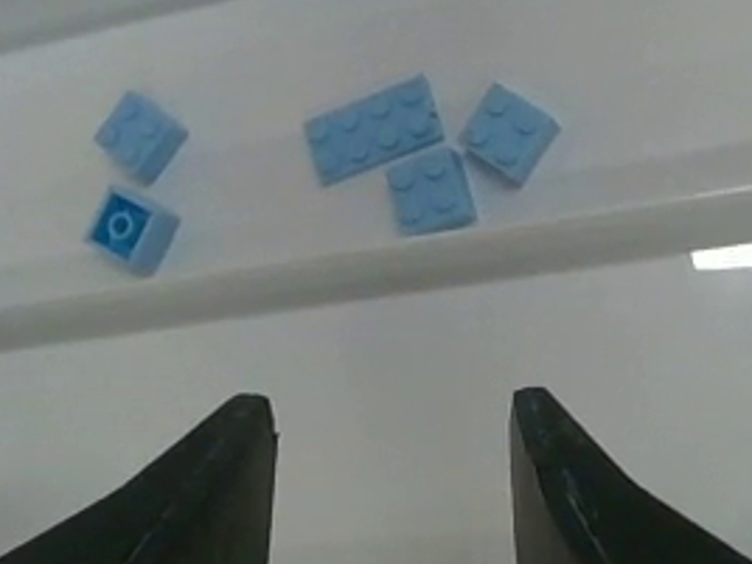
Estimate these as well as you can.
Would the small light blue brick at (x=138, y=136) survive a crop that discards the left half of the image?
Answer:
no
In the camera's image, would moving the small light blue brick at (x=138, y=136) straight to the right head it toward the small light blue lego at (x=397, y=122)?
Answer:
yes
